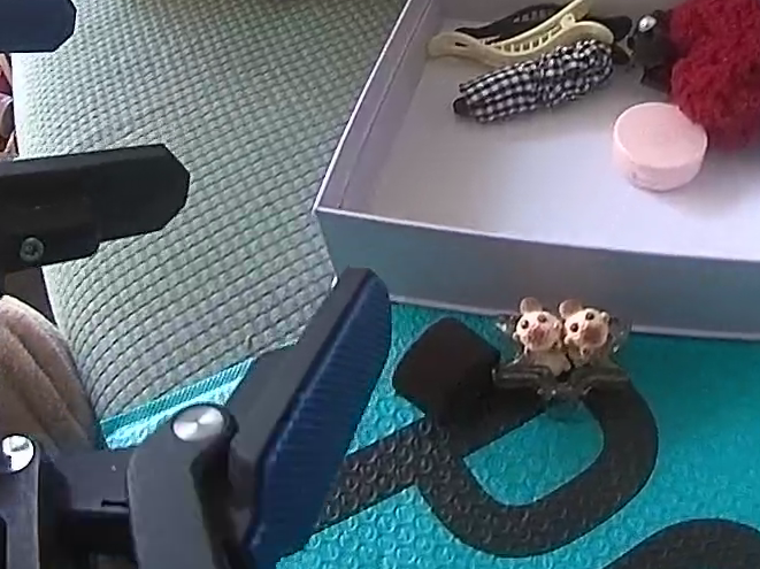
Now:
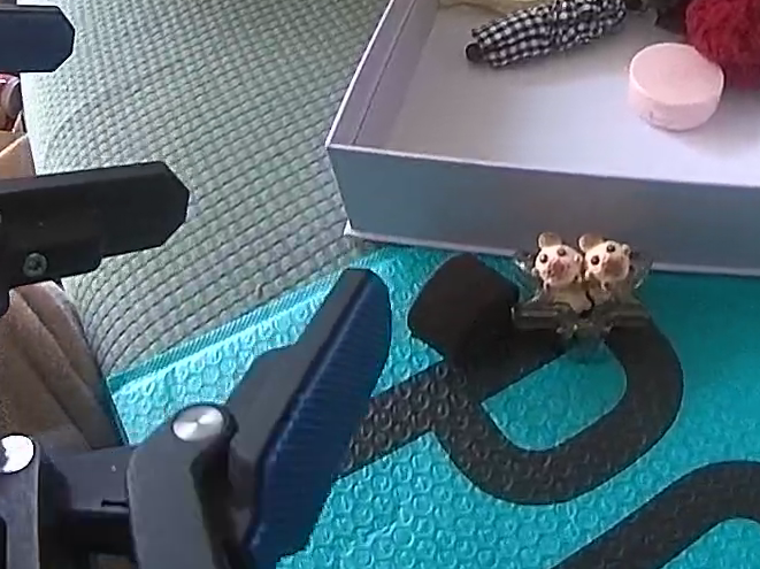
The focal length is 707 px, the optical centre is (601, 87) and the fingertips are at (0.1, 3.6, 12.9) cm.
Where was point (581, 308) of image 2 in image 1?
[560, 371]
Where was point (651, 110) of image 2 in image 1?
[634, 172]
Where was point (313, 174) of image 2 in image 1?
[301, 226]
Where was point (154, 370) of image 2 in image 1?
[147, 416]
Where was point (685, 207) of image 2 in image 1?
[665, 272]
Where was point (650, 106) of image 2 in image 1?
[633, 167]
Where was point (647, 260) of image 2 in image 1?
[626, 324]
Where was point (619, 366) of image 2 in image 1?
[596, 425]
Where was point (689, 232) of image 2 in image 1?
[667, 296]
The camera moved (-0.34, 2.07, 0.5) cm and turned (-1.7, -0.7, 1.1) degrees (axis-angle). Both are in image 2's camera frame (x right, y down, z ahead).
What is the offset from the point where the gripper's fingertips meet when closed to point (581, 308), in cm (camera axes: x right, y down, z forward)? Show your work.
In image 1: (560, 371)
Lens distortion: too large to triangulate
Estimated depth ~ 27.0 cm
Right of the camera ~ -0.8 cm
Down from the camera ~ 8.8 cm
Offset = (right, down, depth) - fingertips = (-0.8, 8.8, 27.0) - (0.1, 3.6, 12.9) = (-0.9, 5.2, 14.1) cm
Between the fingers? no
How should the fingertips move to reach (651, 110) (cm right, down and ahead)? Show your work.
In image 1: (634, 172)
Lens distortion: small
With the camera's turn undone = (634, 172) rotated by (1.7, 0.7, -1.1) degrees = (644, 150)
Disparity in y = 150 - 110 = 40 px
Pixels from centre = 150 - 87 = 63 px
Depth = (focal length * move down - pixels from centre * move ahead) / disparity = (707 * 2.07 - 63 * 0.5) / 40 = (1463.49 - 31.5) / 40 = 1431.99 / 40 = 35.8 cm
Right of the camera = (x - centre x) * depth / focal length = (651 - 601) * 35.8 / 707 = 2.5 cm
Down from the camera = (y - centre y) * depth / focal length = (110 - 87) * 35.8 / 707 = 1.2 cm
Offset = (right, down, depth) - fingertips = (2.5, 1.2, 35.8) - (0.1, 3.6, 12.9) = (2.4, -2.4, 22.9) cm
Between the fingers? no
